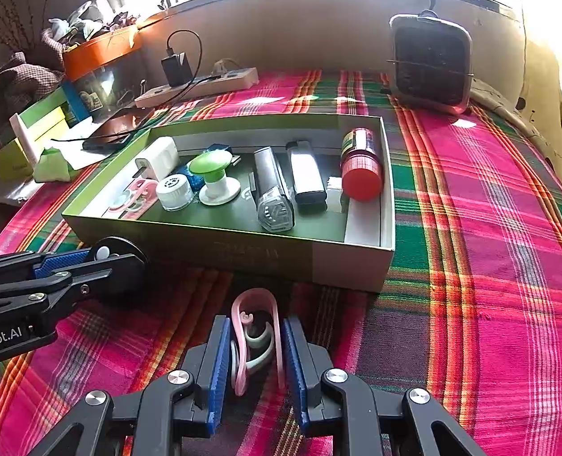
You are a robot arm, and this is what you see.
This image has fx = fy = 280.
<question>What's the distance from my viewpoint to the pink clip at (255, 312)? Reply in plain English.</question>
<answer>The pink clip at (255, 312) has a depth from the camera of 12.2cm.</answer>
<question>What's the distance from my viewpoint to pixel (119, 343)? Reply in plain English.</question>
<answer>Pixel (119, 343) has a depth from the camera of 13.1cm.</answer>
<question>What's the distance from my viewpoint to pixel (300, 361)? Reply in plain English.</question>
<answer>Pixel (300, 361) has a depth from the camera of 8.2cm.</answer>
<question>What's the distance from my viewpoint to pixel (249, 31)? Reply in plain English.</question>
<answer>Pixel (249, 31) has a depth from the camera of 49.2cm.</answer>
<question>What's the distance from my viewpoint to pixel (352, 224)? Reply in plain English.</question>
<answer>Pixel (352, 224) has a depth from the camera of 17.4cm.</answer>
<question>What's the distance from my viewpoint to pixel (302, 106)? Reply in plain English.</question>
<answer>Pixel (302, 106) has a depth from the camera of 33.9cm.</answer>
